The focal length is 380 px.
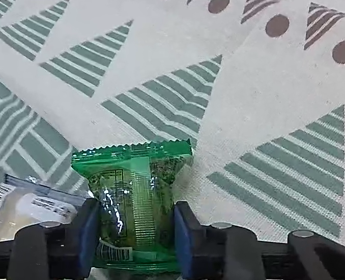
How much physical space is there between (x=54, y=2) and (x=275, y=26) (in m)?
0.199

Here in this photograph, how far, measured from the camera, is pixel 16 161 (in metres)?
0.228

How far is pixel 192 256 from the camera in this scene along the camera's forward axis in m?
0.095

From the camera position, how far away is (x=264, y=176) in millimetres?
173

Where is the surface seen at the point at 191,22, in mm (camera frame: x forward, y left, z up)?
(247, -14, 78)

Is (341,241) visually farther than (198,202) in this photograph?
No

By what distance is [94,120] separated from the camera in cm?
22.1

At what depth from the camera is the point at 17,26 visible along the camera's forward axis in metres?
0.311

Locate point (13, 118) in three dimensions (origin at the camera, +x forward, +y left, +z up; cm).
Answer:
(24.8, 11.1, 1.4)

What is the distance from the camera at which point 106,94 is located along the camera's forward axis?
9.07 inches

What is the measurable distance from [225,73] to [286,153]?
64 mm

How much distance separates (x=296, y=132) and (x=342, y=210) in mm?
47

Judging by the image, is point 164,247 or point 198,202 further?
point 198,202

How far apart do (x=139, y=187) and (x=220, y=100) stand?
88 mm

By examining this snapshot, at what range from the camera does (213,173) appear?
0.182 metres

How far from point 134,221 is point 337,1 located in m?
0.195

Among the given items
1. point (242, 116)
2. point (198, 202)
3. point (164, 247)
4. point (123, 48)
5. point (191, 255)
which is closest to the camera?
point (191, 255)

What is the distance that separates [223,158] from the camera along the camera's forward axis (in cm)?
18.5

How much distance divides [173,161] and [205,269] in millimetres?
59

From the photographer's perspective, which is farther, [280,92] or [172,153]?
[280,92]

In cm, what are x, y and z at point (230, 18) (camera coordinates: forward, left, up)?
(24.0, -3.9, 7.9)

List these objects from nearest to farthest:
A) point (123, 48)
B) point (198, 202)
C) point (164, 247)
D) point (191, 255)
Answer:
point (191, 255)
point (164, 247)
point (198, 202)
point (123, 48)

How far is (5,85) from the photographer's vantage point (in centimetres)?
27.2
